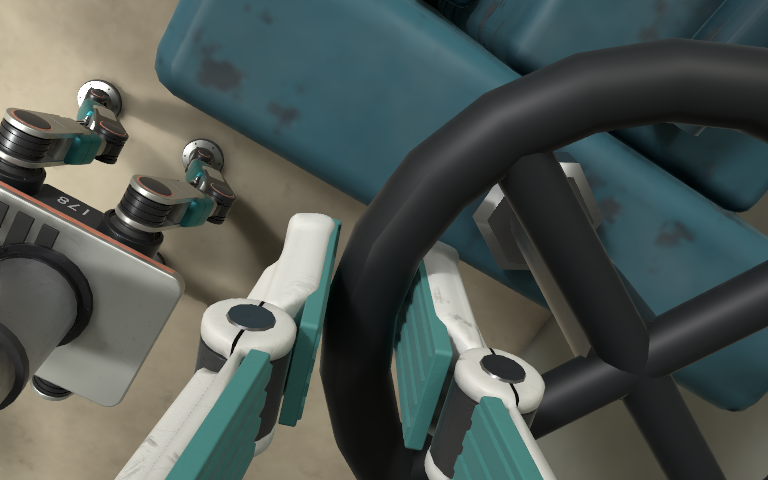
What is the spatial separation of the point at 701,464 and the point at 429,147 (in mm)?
111

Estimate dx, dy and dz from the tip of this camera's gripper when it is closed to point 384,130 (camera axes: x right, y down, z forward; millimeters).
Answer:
(5, -57, 101)

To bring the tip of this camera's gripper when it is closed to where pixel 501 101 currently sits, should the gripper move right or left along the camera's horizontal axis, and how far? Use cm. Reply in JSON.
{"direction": "right", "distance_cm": 2.9}

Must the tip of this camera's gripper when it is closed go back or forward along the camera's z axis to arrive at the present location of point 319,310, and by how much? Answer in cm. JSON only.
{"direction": "back", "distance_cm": 3.7}

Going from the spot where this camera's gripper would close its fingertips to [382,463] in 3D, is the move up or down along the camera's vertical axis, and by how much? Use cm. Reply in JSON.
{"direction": "down", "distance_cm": 4.2}

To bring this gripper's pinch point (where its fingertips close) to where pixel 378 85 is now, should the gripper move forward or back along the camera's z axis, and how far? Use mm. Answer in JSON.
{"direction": "forward", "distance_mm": 94}

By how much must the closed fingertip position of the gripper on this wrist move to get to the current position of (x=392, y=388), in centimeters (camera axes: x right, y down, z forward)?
(0.7, 2.3, 0.3)

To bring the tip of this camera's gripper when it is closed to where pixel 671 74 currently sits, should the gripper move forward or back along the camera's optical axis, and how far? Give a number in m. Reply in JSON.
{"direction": "back", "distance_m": 0.032}

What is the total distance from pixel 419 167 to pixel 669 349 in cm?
7.6

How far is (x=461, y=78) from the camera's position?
0.267 m

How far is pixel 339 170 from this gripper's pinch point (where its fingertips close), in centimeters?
11.7

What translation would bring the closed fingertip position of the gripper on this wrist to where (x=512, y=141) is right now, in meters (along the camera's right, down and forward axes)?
(0.031, -0.035, -0.028)

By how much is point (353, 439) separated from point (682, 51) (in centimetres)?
11.6

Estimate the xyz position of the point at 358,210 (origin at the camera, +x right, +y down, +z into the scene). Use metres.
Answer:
(-0.063, -0.073, 1.707)

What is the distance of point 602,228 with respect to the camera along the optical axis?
29.1 centimetres

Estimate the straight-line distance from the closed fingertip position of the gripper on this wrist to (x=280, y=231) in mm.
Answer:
1573

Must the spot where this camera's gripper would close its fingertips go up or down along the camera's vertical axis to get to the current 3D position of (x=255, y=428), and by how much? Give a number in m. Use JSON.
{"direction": "down", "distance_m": 0.018}

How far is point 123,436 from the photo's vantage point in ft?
6.392

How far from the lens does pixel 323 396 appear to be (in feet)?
6.272

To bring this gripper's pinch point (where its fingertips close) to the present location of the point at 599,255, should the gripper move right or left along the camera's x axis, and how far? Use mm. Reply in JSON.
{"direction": "right", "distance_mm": 54}
